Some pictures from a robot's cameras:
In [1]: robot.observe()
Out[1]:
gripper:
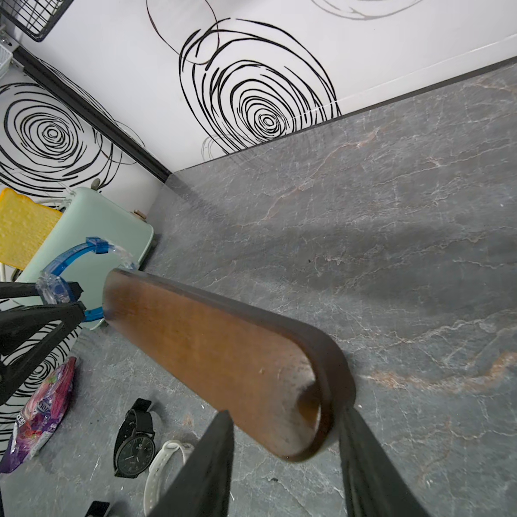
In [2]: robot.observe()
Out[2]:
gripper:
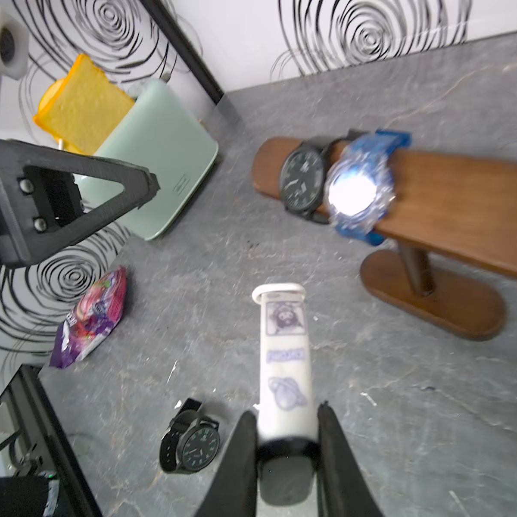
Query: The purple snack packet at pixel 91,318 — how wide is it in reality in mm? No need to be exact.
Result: 72
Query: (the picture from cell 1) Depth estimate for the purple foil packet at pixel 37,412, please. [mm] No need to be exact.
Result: 501
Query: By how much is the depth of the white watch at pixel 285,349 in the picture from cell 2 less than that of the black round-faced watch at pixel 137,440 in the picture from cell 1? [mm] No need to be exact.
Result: 249
